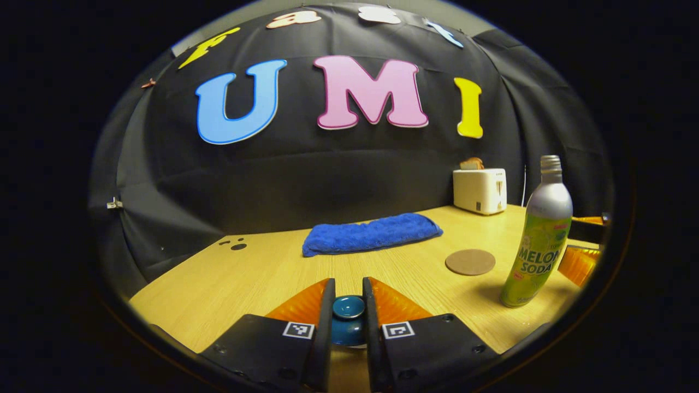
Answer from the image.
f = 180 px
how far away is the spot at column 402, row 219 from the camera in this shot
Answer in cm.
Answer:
Approximately 49.6 cm
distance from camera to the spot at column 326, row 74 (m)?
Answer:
Approximately 0.402 m
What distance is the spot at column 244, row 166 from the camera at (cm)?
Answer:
Approximately 45.5 cm
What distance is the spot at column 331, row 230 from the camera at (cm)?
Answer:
Approximately 49.3 cm
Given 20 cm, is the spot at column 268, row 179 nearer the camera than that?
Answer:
No
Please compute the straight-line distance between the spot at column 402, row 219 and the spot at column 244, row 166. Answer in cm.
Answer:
Approximately 50.9 cm
